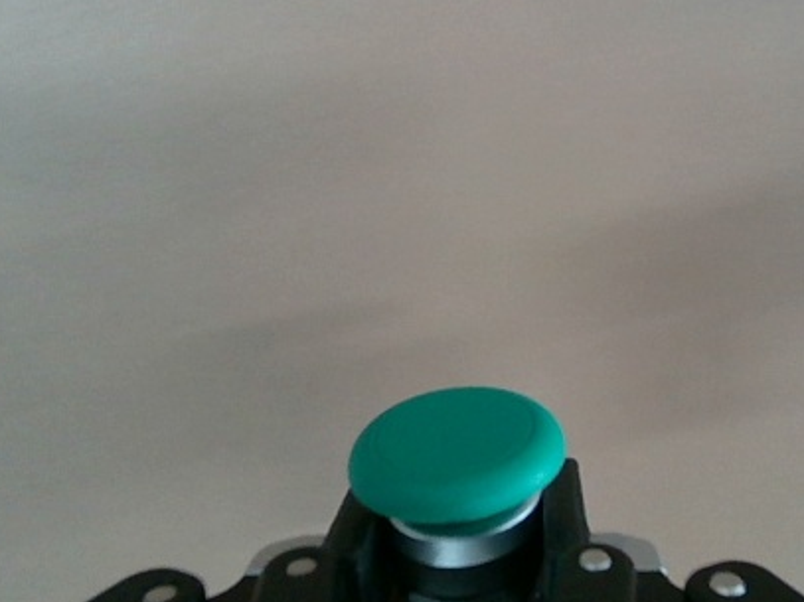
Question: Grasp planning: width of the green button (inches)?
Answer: I'd estimate 1.4 in.

